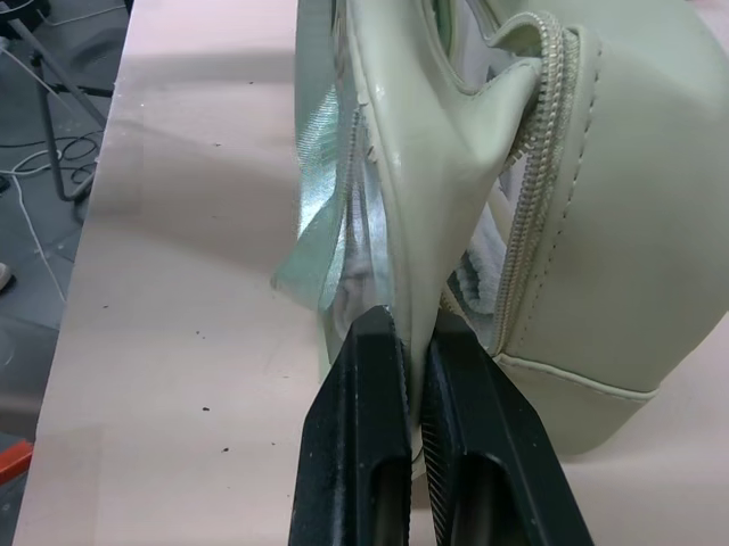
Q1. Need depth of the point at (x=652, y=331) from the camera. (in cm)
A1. Approx. 10.7 centimetres

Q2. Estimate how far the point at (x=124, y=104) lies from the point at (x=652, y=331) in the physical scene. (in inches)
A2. Approx. 14.3 inches

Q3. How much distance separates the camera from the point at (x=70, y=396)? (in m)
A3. Approx. 0.189 metres

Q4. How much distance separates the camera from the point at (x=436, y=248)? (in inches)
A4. Approx. 2.9 inches

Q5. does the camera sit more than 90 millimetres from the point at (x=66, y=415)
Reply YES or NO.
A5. YES

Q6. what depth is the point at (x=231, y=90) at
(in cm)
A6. Approx. 35.9 centimetres

